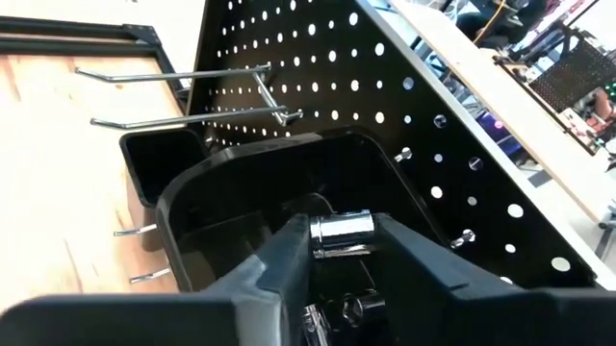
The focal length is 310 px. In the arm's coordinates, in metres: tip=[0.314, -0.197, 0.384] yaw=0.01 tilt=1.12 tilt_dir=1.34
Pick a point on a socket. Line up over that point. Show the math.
Socket: at (343, 233)
Spot straight below the gripper: (344, 227)
Error right in the image ≈ -0.003 m
Error up in the image ≈ -0.005 m
Image right, in the arm's axes = (cos(yaw), sin(yaw)) = (cos(0.01), sin(0.01)) = (1.000, 0.010)
Image up, in the arm's axes = (-sin(yaw), cos(yaw)) = (-0.010, 1.000)
Move = error right × image right + error up × image up = -0.003 × (1.000, 0.010) + (-0.005) × (-0.010, 1.000) = (-0.003, -0.005) m
Target = tip + move = (0.314, -0.197) + (-0.003, -0.005) = (0.311, -0.202) m
Length of the move = √((-0.003)² + (-0.005)²) = 0.006 m
Lined up before the move (within 0.02 m)? 0.006 < 0.02, so yes
